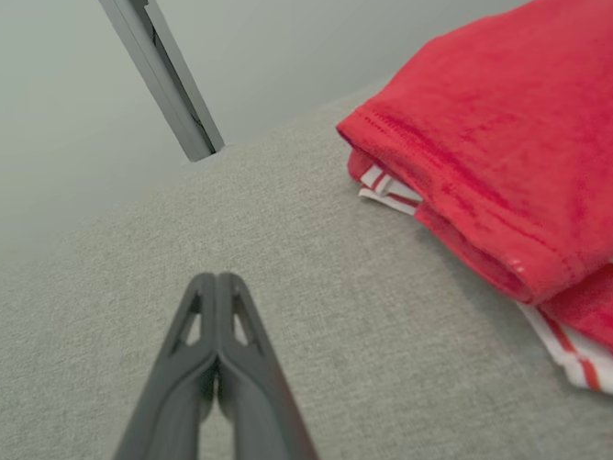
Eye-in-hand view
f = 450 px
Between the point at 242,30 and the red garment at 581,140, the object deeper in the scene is the point at 242,30.
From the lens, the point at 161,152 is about 69.3 cm away.
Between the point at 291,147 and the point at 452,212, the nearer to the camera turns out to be the point at 452,212.
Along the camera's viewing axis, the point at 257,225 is 27.4 cm out.
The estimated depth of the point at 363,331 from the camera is 18.9 cm.
